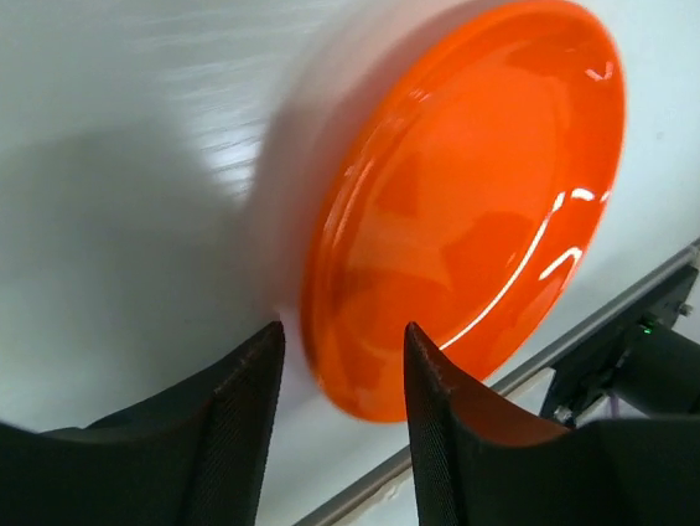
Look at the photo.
deeper of the point at x=156, y=406 and the point at x=321, y=315: the point at x=321, y=315
distant one of the point at x=86, y=423, the point at x=548, y=338: the point at x=548, y=338
the point at x=343, y=129 depth estimate: 13.1cm
the point at x=357, y=185 depth value: 13.6cm
